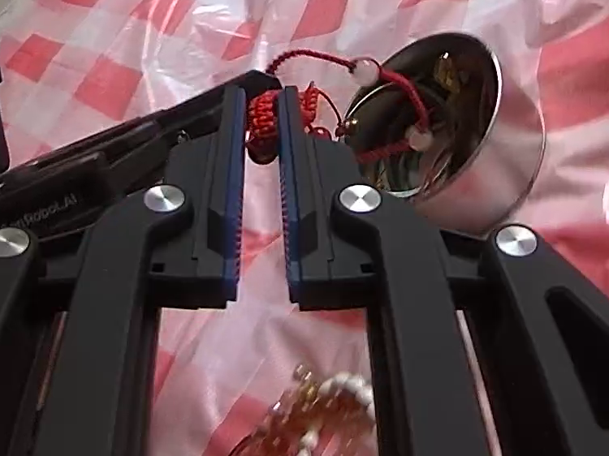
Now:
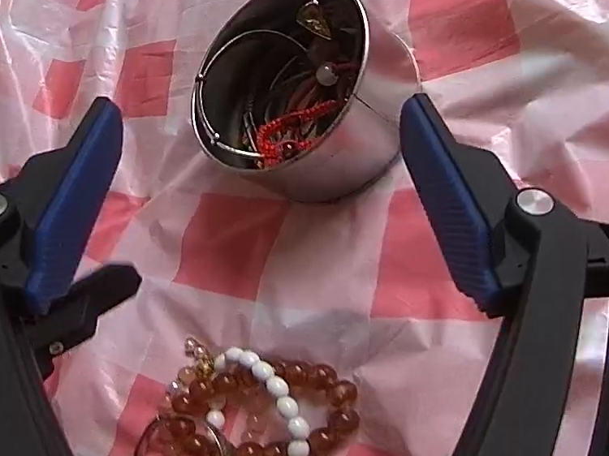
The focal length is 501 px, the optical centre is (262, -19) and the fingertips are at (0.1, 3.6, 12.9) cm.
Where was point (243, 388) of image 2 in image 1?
[343, 412]
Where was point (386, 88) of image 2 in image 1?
[514, 138]
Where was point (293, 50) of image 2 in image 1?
[430, 102]
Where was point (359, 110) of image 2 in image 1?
[487, 157]
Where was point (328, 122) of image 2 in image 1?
[457, 166]
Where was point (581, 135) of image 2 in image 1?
out of view
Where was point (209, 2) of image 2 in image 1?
[354, 55]
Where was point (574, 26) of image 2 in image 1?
out of view
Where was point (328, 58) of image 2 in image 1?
[461, 108]
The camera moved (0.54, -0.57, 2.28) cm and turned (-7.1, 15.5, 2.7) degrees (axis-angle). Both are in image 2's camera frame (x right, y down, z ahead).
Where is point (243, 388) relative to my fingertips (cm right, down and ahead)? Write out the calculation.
Match in image 1: (343, 412)
Lens distortion: too large to triangulate
Estimated depth ≈ 15.6 cm
Right of the camera ≈ -0.8 cm
Down from the camera ≈ 16.9 cm
Offset = (right, down, depth) − fingertips = (-0.8, 16.9, 15.6) − (0.1, 3.6, 12.9) = (-0.9, 13.3, 2.7) cm
Would the fingertips close on that exact spot? no
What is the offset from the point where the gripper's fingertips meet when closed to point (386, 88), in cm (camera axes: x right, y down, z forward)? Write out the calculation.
Match in image 1: (514, 138)
Lens distortion: too large to triangulate
Estimated depth ≈ 19.4 cm
Right of the camera ≈ 5.0 cm
Down from the camera ≈ 4.3 cm
Offset = (right, down, depth) − fingertips = (5.0, 4.3, 19.4) − (0.1, 3.6, 12.9) = (4.9, 0.7, 6.5) cm
Would the fingertips close on that exact spot? no
